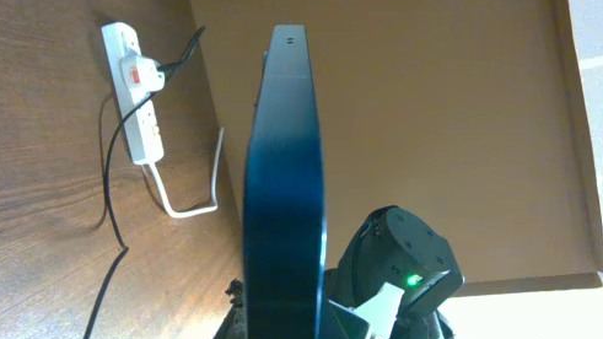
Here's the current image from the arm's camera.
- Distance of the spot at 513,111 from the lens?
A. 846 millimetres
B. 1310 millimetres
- A.
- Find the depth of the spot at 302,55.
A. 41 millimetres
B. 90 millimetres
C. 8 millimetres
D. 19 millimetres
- B.
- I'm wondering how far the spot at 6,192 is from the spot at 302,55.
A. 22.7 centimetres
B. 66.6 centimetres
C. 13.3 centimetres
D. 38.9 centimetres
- D.
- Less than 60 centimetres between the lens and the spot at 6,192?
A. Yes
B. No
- A.
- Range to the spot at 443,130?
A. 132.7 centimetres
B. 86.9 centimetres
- B.
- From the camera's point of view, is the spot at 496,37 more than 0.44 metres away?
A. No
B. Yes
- B.
